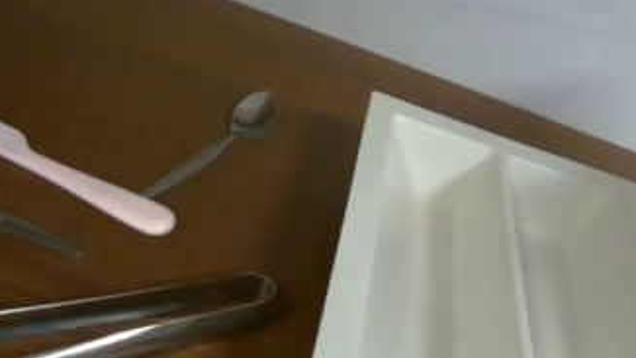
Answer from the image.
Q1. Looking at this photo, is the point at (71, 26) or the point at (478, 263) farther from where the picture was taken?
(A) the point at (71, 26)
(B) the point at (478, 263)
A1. A

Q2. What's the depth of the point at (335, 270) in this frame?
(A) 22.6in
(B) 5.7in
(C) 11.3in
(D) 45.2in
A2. C

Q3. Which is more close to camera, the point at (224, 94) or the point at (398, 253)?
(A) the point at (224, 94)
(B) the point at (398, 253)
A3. B

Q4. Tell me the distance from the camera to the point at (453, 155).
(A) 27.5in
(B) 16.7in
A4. B

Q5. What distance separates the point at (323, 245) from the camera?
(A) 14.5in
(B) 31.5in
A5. A

